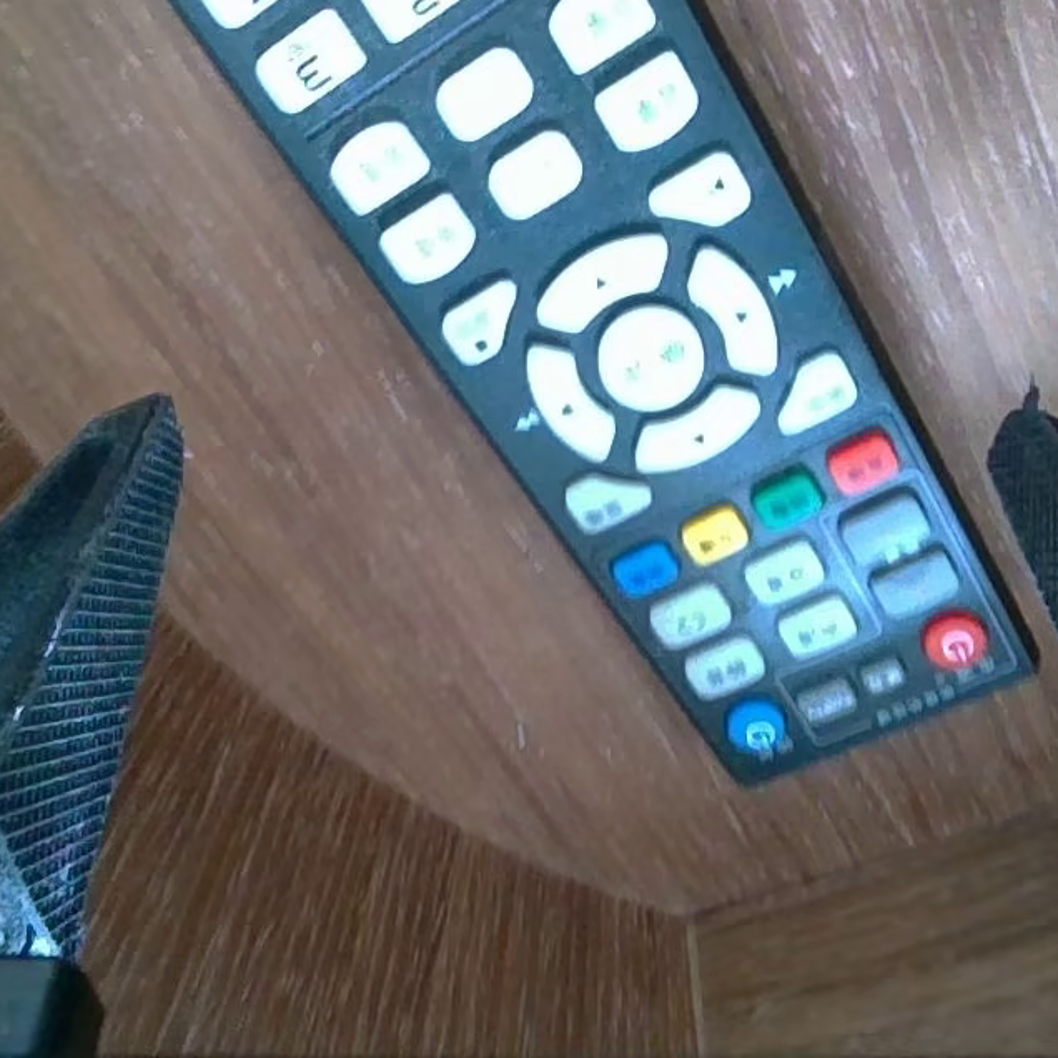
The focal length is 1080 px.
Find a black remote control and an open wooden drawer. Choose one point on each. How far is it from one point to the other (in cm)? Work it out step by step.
Black remote control: at (591, 276), depth ≈ 13.1 cm
Open wooden drawer: at (175, 276), depth ≈ 15.2 cm
Difference in the image plane ≈ 5.7 cm
Depth difference = 15.2 - 13.1 = 2.1 cm
Total distance = sqrt(difference in the image plane^2 + depth difference^2) = sqrt(5.7^2 + 2.1^2) = 6.1 cm
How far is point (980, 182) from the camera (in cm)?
13.6
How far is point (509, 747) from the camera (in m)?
0.183
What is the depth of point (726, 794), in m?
0.184
